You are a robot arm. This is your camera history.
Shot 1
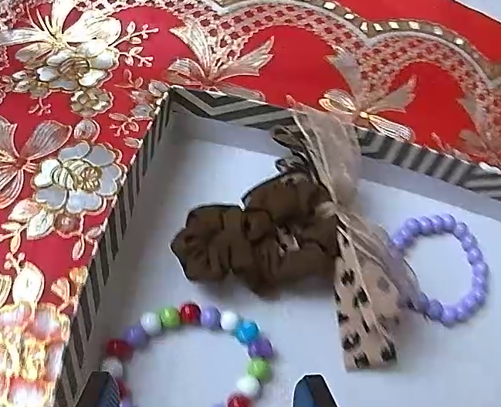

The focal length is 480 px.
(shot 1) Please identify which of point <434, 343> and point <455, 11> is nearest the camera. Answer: Point <434, 343>
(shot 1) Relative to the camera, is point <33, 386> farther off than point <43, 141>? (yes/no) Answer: No
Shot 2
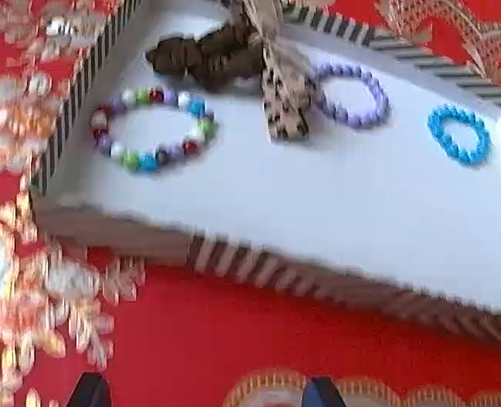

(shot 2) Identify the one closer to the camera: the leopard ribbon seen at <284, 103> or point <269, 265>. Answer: Point <269, 265>
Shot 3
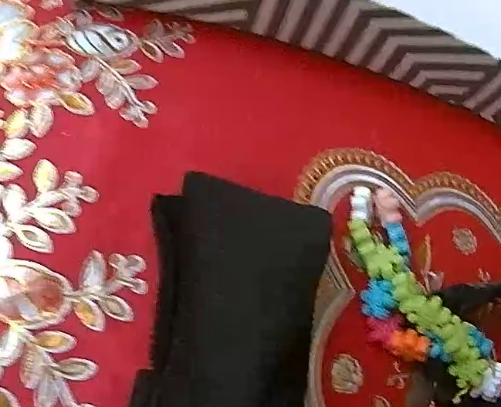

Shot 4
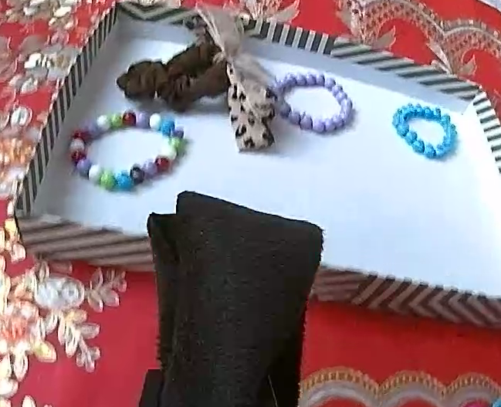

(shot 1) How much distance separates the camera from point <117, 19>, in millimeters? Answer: 319 millimeters
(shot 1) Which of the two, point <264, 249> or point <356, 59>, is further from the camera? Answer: Point <356, 59>
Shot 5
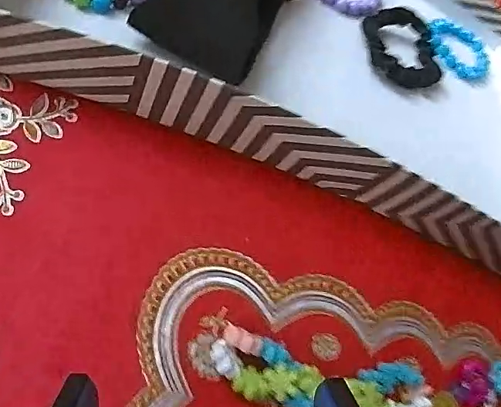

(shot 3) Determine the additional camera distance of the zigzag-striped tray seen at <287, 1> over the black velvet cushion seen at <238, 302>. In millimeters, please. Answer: 54 millimeters
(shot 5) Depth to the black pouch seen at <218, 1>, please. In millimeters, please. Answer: 197 millimeters
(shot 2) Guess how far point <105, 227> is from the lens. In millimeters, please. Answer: 208 millimeters
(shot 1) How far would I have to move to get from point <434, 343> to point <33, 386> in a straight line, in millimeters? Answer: 196 millimeters
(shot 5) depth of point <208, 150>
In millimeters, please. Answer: 199 millimeters
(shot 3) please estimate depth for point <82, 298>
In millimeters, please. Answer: 132 millimeters
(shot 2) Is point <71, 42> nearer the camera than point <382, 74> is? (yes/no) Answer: Yes
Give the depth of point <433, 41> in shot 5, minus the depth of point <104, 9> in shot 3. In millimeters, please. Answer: 123 millimeters
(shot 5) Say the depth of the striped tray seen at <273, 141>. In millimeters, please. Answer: 186 millimeters
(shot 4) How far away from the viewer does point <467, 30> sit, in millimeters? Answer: 503 millimeters
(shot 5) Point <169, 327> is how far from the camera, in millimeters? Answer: 161 millimeters
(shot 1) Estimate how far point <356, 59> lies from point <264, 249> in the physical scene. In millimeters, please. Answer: 181 millimeters
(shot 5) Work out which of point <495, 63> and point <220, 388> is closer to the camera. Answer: Point <220, 388>
